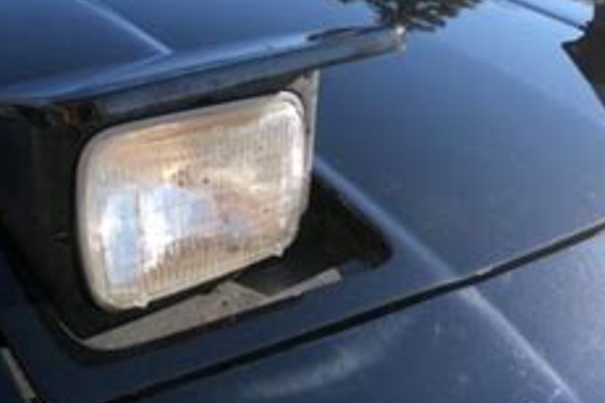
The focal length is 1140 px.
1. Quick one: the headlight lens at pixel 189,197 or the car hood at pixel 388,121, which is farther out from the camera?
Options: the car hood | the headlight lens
the car hood
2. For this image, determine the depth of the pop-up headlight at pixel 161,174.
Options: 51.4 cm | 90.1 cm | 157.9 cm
90.1 cm
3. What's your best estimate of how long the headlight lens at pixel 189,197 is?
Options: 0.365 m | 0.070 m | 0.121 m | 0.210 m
0.210 m
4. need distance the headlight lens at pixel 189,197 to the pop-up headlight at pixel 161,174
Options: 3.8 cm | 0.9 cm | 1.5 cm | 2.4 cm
3.8 cm
